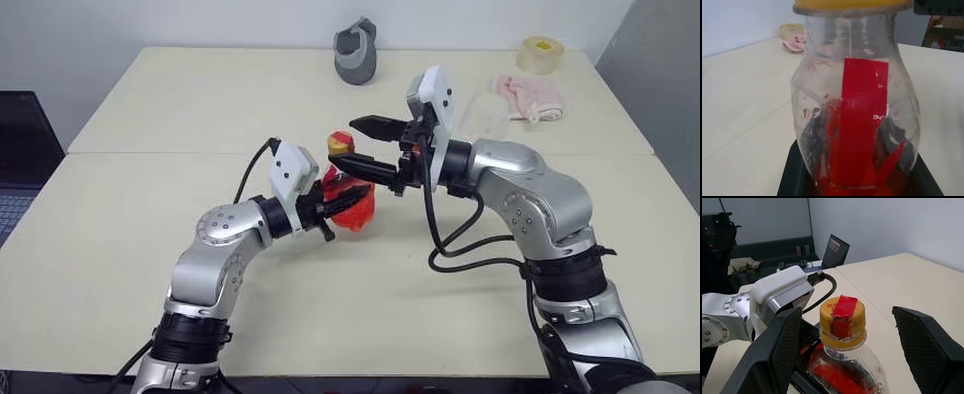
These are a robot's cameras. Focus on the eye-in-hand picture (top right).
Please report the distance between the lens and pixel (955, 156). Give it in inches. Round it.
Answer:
Somewhere near 9 inches.
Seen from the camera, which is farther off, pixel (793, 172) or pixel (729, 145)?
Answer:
Looks like pixel (729, 145).
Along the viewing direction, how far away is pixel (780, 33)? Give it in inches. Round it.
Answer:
Looks like 28 inches.
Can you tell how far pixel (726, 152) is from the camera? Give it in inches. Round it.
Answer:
I'd say 9 inches.
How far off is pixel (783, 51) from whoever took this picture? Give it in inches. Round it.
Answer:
The depth is 24 inches.
